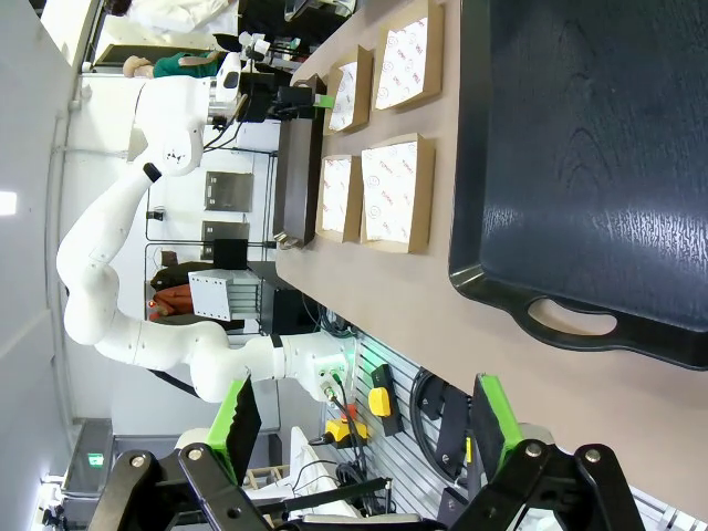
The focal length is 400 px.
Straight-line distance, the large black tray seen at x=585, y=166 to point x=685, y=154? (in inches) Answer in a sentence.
Measured in 3D, the distance from the large black tray seen at x=585, y=166 to point x=685, y=154 is 3 inches.
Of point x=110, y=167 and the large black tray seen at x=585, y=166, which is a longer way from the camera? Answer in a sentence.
Of point x=110, y=167 and the large black tray seen at x=585, y=166, the one sitting further away is point x=110, y=167.
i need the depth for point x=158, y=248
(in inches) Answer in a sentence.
Point x=158, y=248 has a depth from the camera of 147 inches.
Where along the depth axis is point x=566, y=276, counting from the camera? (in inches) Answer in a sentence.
In camera coordinates, point x=566, y=276 has a depth of 12 inches.
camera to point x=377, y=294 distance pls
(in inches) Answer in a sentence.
The distance from the camera to point x=377, y=294 comes out to 23 inches.
